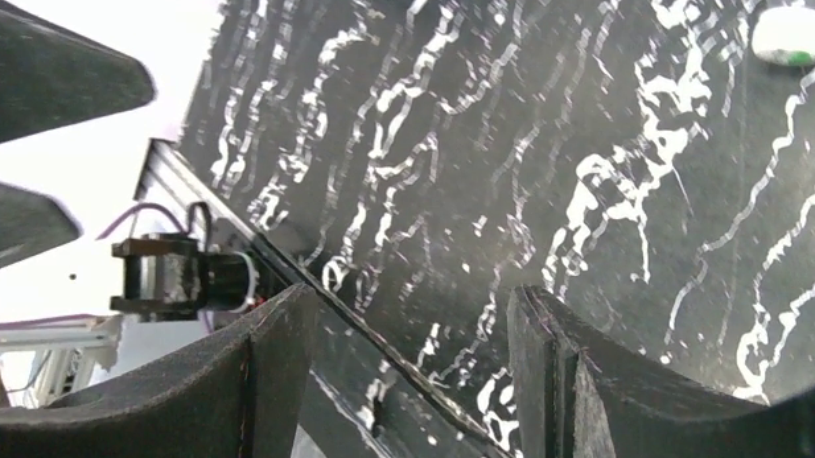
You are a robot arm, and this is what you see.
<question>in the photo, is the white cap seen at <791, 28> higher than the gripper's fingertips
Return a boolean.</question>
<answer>True.</answer>
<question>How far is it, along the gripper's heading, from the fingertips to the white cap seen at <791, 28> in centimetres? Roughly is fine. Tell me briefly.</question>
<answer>17 centimeters ahead.</answer>
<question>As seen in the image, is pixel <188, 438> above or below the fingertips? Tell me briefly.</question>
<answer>In the image, pixel <188, 438> is below the fingertips.</answer>
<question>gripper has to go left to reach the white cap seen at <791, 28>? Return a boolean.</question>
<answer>False</answer>
